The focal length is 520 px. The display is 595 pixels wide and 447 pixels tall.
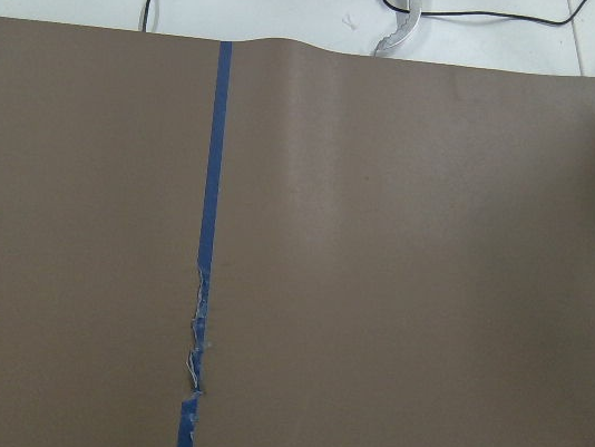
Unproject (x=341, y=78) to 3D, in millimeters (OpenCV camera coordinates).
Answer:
(38, -124, 441)

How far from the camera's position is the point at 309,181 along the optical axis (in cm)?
40.6

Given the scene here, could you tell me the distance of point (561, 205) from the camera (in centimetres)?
42.7

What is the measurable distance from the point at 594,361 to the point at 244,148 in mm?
307

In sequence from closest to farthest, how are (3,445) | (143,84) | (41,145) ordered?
(3,445), (41,145), (143,84)

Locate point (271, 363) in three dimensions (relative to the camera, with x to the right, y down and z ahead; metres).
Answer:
(-0.018, 0.097, 0.358)

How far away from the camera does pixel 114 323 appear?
0.353m

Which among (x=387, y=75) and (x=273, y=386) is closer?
(x=273, y=386)

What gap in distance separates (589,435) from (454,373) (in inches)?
4.08

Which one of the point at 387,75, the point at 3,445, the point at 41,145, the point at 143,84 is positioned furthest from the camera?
the point at 387,75

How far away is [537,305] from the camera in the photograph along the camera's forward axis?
15.58 inches

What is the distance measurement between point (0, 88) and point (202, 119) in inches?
6.23

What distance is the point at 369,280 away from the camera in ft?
1.267

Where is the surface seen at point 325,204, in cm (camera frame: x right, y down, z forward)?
(2.2, -1.5, 40.2)

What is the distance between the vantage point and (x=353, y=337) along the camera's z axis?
371 mm

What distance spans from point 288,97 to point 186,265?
16.3 cm

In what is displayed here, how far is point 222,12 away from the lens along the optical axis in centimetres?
57.5

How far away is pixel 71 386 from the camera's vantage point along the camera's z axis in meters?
0.337

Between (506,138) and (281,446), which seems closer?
(281,446)

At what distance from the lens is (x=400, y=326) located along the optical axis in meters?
0.378

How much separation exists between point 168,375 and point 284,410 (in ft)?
0.266

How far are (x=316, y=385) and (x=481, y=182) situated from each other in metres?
0.210

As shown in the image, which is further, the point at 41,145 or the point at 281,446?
the point at 41,145
